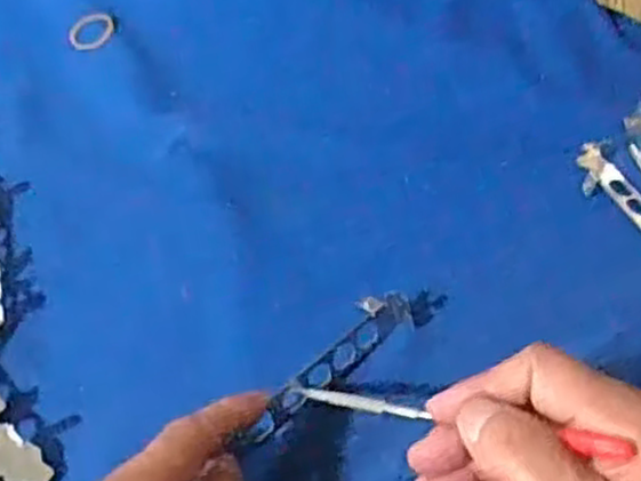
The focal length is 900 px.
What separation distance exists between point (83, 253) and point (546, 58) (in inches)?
11.19

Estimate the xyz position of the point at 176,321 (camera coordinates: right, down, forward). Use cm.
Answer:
(-7.1, 4.2, 46.7)

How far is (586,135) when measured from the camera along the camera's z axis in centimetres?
48.0

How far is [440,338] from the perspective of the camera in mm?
426

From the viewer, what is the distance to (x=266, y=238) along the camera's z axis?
0.485m

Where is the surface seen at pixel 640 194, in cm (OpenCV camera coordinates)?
(16.7, -2.4, 45.0)

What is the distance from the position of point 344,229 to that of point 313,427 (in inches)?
4.57

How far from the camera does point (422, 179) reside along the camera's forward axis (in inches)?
19.19

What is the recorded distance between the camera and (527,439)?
0.284 metres

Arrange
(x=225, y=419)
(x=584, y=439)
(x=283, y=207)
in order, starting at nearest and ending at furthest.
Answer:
(x=584, y=439) → (x=225, y=419) → (x=283, y=207)

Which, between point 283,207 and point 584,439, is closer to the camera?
point 584,439

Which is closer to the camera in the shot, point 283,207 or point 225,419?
point 225,419

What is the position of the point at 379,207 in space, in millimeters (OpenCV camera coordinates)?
(34, -18, 481)

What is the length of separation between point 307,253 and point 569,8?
23.0cm

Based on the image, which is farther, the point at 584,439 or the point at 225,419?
the point at 225,419

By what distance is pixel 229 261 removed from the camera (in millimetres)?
482

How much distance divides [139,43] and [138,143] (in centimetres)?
9.5

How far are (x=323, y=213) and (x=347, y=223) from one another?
16 mm

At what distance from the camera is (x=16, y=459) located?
416 millimetres

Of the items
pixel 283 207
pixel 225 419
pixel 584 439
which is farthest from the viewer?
pixel 283 207

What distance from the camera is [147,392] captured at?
0.443m

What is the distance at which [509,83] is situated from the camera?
514mm

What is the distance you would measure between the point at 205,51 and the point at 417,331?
25.9 centimetres
